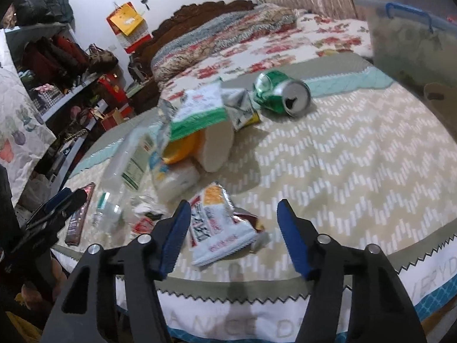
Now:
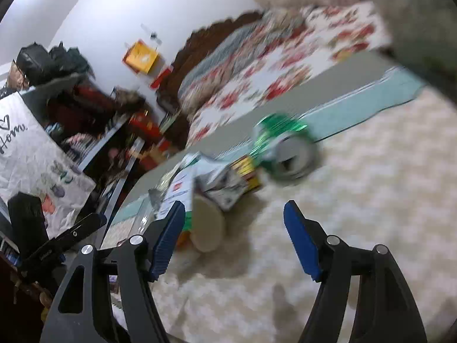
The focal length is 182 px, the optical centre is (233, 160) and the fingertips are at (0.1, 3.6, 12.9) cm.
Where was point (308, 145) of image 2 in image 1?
[306, 93]
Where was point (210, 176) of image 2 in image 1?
[229, 95]
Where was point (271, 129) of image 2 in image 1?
[276, 78]
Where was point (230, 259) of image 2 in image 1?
[235, 177]
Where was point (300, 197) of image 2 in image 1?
[298, 128]
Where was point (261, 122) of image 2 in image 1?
[266, 73]
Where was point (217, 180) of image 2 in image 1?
[235, 99]
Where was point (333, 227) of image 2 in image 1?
[327, 147]
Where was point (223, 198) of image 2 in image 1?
[236, 117]
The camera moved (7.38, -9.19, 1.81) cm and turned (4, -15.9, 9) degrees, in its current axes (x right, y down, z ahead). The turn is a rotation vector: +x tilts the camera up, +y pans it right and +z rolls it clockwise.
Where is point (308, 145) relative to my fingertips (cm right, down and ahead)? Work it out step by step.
Same point in image 1: (306, 93)
Lens distortion: too large to triangulate
Depth by eye ≈ 20.5 cm
Right of the camera ≈ 9.0 cm
Down from the camera ≈ -1.9 cm
From the fingertips = (right, down, depth) − fingertips = (9.0, -1.9, 20.5) − (0.1, 3.6, 12.9) = (8.9, -5.5, 7.6) cm
Between the fingers? no
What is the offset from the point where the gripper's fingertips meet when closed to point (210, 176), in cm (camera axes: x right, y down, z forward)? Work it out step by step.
Same point in image 1: (229, 95)
Lens distortion: small
Without the rotation = (229, 95) rotated by (-4, 15.9, -9) degrees = (270, 105)
Shift in y = 105 − 176 = -71 px
Pixels from centre = 105 − 160 = -55 px
Depth = (focal length × move down − pixels from centre × move ahead) / shift = (182 × (-9.19) − (-55) × 1.81) / (-71) = (-1672.58 − (-99.55)) / (-71) = -1573.03 / (-71) = 22.2 cm
Right of the camera = (x − centre x) × depth / focal length = (210 − 233) × 22.2 / 182 = -2.8 cm
Down from the camera = (y − centre y) × depth / focal length = (176 − 160) × 22.2 / 182 = 2.0 cm
From the fingertips = (right, down, depth) − fingertips = (-2.8, 2.0, 22.2) − (0.1, 3.6, 12.9) = (-2.9, -1.6, 9.3) cm
Between the fingers? no
